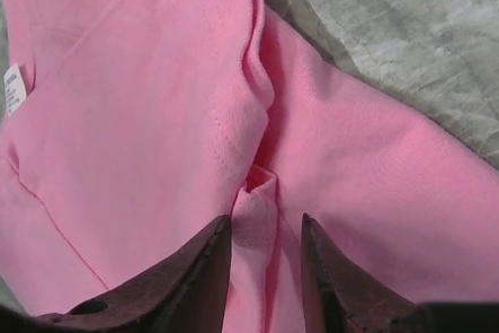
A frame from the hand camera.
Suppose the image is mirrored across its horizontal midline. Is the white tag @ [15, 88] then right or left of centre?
left

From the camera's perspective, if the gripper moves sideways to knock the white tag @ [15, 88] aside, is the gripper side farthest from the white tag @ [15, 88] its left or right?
right

